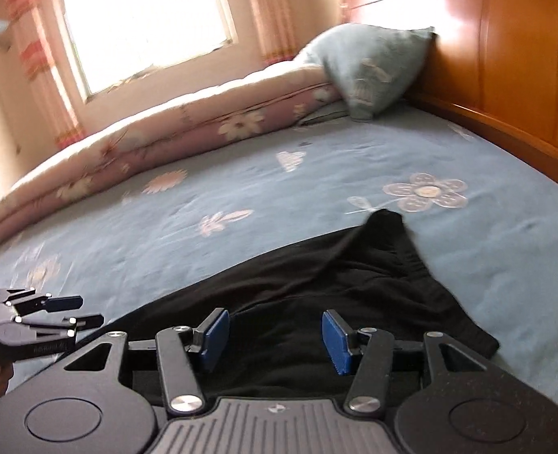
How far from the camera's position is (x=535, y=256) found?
0.313m

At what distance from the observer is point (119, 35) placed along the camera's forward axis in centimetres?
195.5

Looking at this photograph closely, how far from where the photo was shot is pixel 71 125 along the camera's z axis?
2050 millimetres

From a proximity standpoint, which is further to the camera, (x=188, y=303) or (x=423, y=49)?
(x=423, y=49)

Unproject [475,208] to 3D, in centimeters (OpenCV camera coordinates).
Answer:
(33.3, -3.6, 43.3)

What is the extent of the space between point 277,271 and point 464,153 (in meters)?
0.527

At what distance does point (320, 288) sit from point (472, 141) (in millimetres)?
590

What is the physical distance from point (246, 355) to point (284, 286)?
10.8cm

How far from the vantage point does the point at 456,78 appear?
2.245ft

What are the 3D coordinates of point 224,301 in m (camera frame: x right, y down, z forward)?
(-0.072, 0.097, 0.380)

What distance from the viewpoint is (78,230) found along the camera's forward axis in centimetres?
76.9

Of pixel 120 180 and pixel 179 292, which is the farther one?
pixel 120 180

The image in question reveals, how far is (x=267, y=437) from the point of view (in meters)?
0.046

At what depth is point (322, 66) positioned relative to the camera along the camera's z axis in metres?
1.002

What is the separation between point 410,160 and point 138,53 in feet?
8.206

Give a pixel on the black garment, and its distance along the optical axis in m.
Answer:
(327, 291), 0.371 m

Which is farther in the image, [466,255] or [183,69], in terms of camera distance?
[183,69]

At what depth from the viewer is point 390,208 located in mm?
495
